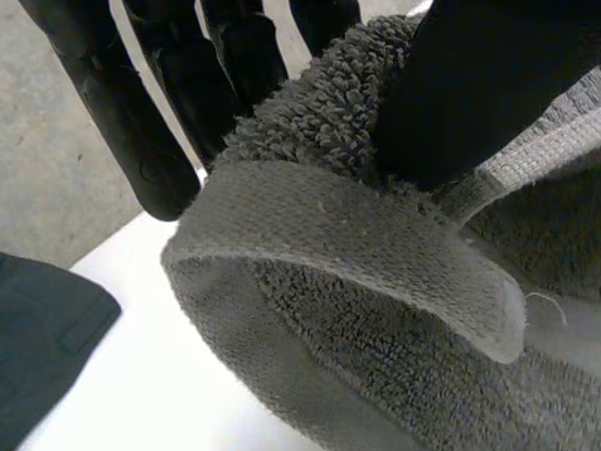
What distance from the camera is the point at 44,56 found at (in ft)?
1.795

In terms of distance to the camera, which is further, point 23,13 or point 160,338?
point 23,13

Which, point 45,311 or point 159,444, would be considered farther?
point 45,311

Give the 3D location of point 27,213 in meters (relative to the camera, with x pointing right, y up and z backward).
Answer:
(-0.320, 0.014, -0.574)

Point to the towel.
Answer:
(398,382)

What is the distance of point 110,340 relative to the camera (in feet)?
1.275

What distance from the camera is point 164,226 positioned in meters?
0.544

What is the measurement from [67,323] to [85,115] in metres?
0.297

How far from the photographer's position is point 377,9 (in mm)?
747

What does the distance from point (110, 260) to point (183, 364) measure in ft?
0.896

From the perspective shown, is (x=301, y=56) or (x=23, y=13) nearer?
(x=23, y=13)

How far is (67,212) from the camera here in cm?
59.6

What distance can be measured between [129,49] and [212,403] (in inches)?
18.40

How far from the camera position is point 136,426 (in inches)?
11.54

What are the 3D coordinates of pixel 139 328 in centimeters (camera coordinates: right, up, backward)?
(-12.4, -7.9, -38.3)

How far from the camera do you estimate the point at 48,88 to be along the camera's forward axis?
1.826 ft

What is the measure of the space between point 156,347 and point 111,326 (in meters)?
0.077

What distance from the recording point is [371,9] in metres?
0.739
